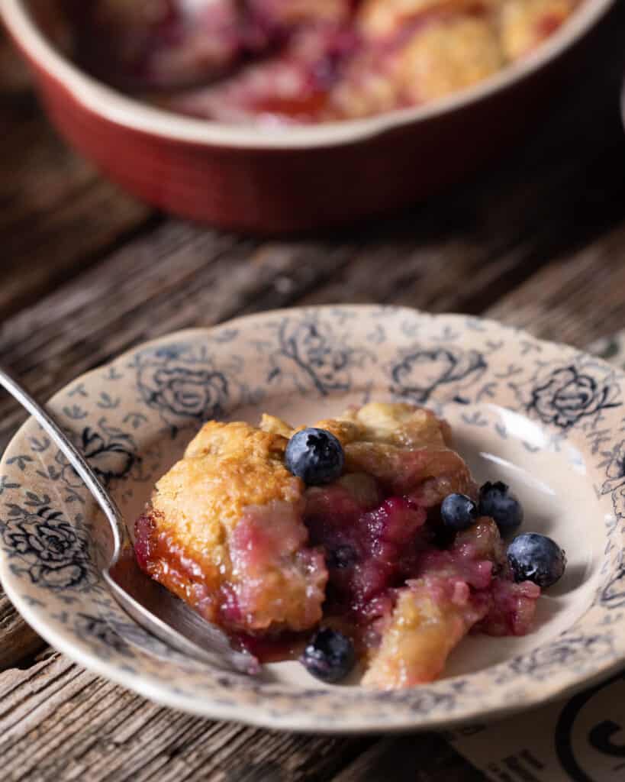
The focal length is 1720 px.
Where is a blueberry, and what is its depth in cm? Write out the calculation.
Position in the image: (536, 559)
Endpoints: (508, 546), (562, 573)
Span in the image = √((562 − 508)² + (573 − 546)²) = 60 px
Actual span ≈ 1.5 cm
Distance = focal length × actual span ÷ span in the image = 1720 × 1.5 ÷ 60 = 43.0 cm
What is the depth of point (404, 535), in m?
0.427
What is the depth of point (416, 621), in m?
0.409
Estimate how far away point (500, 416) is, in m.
0.486
